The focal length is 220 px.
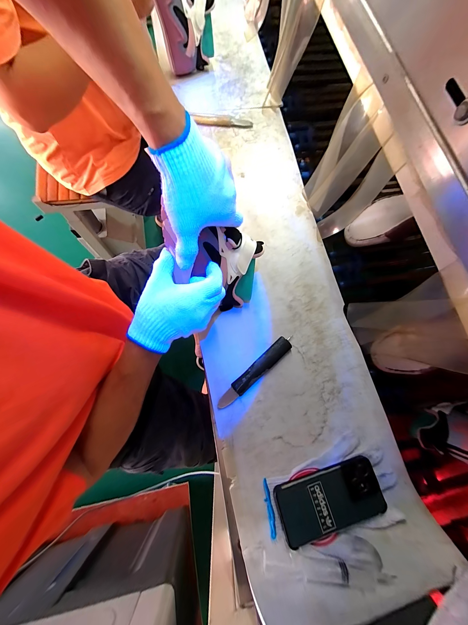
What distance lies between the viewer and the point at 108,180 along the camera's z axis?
0.669m

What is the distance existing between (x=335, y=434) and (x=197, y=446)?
0.310m

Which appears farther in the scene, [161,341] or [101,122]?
[101,122]

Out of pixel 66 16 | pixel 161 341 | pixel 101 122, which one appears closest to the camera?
pixel 66 16

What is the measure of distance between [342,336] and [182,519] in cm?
82.4

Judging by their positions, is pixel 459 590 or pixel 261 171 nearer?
pixel 459 590

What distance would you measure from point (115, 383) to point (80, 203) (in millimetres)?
765

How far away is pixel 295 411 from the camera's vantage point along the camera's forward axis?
39.5cm

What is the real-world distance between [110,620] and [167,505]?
418 mm

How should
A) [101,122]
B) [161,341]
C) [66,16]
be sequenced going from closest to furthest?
[66,16] < [161,341] < [101,122]

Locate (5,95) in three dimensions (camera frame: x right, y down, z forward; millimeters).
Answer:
(-401, -381, 389)

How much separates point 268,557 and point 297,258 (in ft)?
1.639

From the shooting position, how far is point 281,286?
0.457 meters

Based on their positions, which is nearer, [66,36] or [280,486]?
[66,36]

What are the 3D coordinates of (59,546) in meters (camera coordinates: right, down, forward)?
(-0.575, 0.771, 0.733)

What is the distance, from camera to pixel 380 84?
0.303 metres

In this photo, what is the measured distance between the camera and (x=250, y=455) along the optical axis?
1.205ft

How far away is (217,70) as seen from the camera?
62.8cm

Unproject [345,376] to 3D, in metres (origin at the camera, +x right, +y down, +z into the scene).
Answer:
(0.208, 0.118, 0.413)

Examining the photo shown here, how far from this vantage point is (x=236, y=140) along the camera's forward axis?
0.556 metres

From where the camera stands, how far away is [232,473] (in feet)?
1.190

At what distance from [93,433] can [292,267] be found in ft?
1.482

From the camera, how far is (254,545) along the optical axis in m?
0.333
